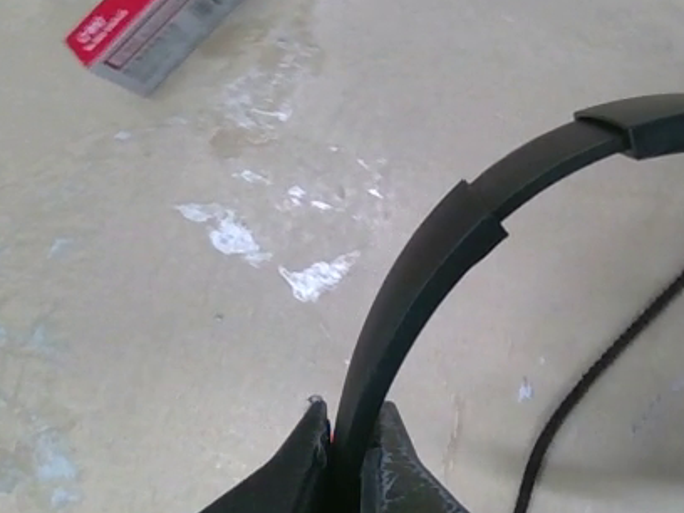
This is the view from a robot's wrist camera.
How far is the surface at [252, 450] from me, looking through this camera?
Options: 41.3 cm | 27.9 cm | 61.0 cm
27.9 cm
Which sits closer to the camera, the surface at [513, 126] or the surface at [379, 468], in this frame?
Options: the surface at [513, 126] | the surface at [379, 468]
the surface at [379, 468]
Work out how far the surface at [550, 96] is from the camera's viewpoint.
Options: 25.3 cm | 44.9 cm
25.3 cm
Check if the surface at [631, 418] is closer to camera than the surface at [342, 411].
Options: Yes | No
No
